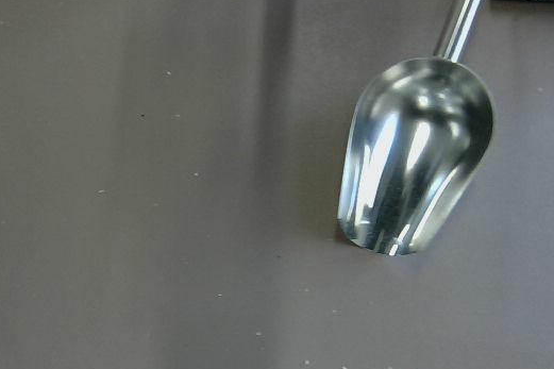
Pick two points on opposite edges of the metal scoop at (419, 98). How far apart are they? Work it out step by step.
Actual size ≈ 9.3 cm
Endpoints: (377, 77), (490, 134)
Size in pixels = √((490 − 377)² + (134 − 77)²) = 127 px
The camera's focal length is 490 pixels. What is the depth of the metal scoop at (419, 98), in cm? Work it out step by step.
Depth = focal length × actual size ÷ size in pixels = 490 × 9.3 ÷ 127 = 35.9 cm
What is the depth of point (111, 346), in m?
0.407
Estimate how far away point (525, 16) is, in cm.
40.2
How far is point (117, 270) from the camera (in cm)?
41.5
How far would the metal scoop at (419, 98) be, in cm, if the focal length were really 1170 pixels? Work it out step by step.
Depth = focal length × actual size ÷ size in pixels = 1170 × 9.3 ÷ 127 = 85.7 cm
